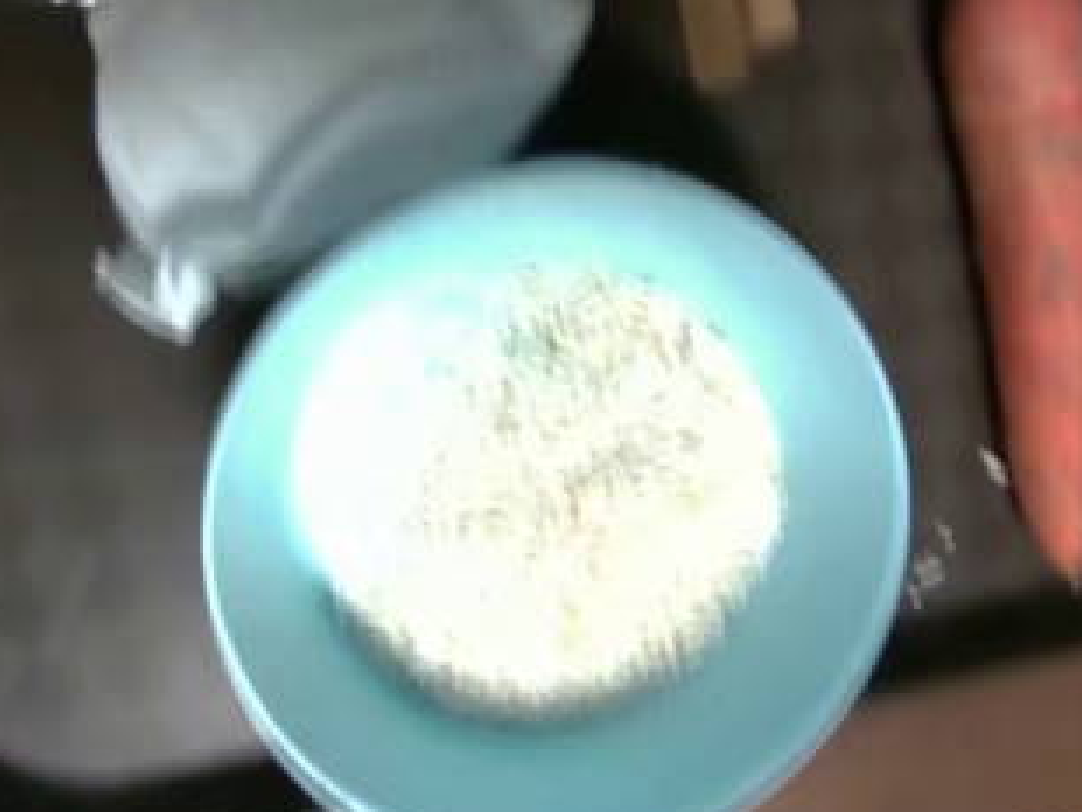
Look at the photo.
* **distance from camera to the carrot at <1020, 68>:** 0.212 m.
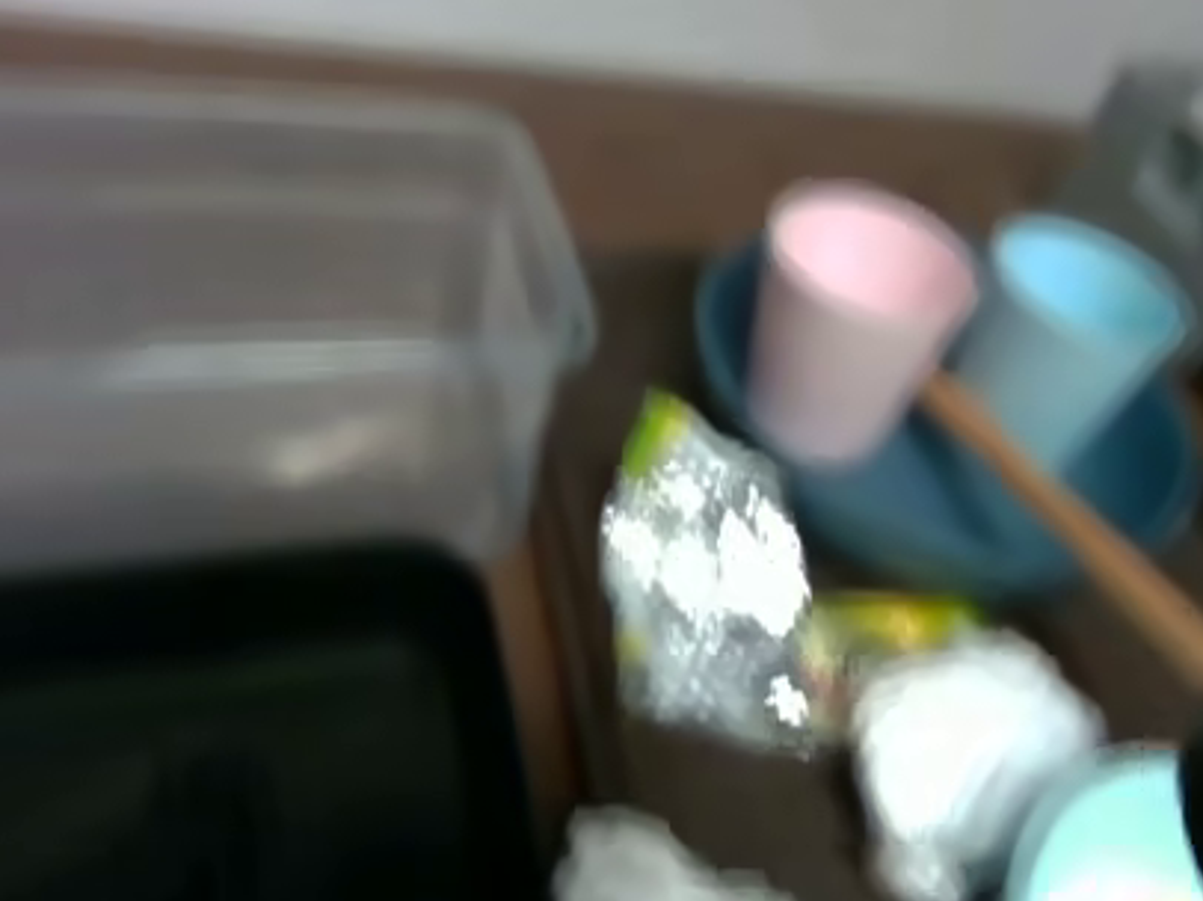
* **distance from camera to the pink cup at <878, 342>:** 0.324 m.
